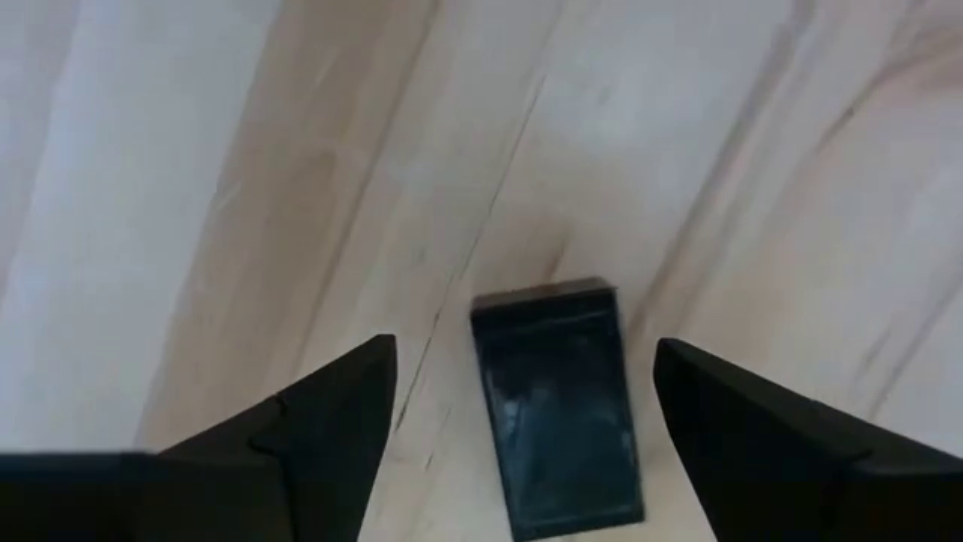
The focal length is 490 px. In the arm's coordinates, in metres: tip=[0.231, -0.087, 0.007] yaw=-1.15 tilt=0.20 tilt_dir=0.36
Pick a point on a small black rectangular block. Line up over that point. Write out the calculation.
Small black rectangular block: at (555, 405)
Where the gripper would land: (526, 348)
Gap right in the picture ≈ 0.008 m
Gap up in the picture ≈ -0.014 m
Picture right, in the arm's axes = (cos(yaw), sin(yaw)) = (cos(-1.15), sin(-1.15)) = (0.408, -0.913)
Picture up, in the arm's axes = (-sin(yaw), cos(yaw)) = (0.913, 0.408)
Move = gap right × picture right + gap up × picture up = 0.008 × (0.408, -0.913) + (-0.014) × (0.913, 0.408) = (-0.010, -0.013) m
Goal = tip + move = (0.231, -0.087) + (-0.010, -0.013) = (0.221, -0.100) m
Length of the move = √((-0.010)² + (-0.013)²) = 0.016 m
Lined up before the move (within 0.02 m)? 0.016 < 0.02, so yes
